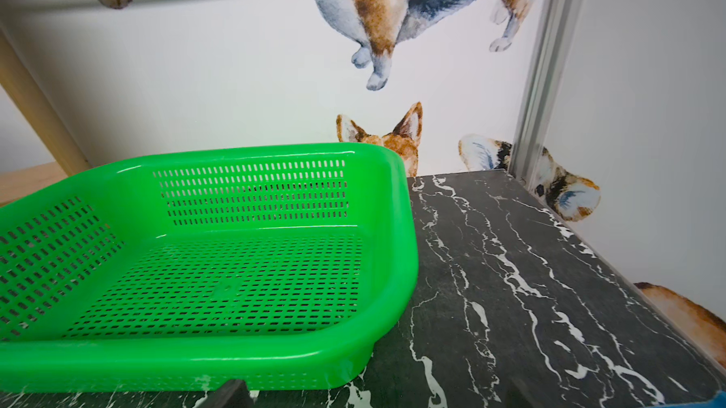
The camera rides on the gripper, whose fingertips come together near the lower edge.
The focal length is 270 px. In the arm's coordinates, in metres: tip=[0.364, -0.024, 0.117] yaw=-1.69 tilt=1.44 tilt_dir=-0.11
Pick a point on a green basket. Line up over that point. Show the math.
Green basket: at (391, 225)
Going straight down, the gripper lands: below the image
Gap right in the image ≈ 0.008 m
Gap up in the image ≈ 0.145 m
Image right, in the arm's axes = (cos(yaw), sin(yaw)) = (cos(-1.69), sin(-1.69)) = (-0.119, -0.993)
Image up, in the arm's axes = (-sin(yaw), cos(yaw)) = (0.993, -0.119)
Move = gap right * image right + gap up * image up = 0.008 * (-0.119, -0.993) + 0.145 * (0.993, -0.119) = (0.143, -0.025) m
New position = tip + move = (0.364, -0.024) + (0.143, -0.025) = (0.507, -0.049) m
Distance to move = sqrt(0.143^2 + (-0.025)^2) = 0.145 m
Lined up before moving (within 0.02 m)? 0.145 >= 0.02, so no
